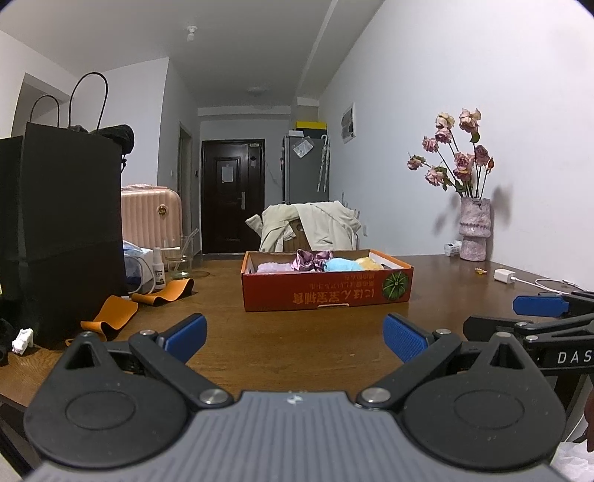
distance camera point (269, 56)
270.3 cm
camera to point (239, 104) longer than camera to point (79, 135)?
yes
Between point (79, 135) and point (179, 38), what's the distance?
281.0 cm
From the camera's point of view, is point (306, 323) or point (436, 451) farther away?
point (306, 323)
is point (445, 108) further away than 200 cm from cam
no
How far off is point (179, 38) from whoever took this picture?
209.2 cm
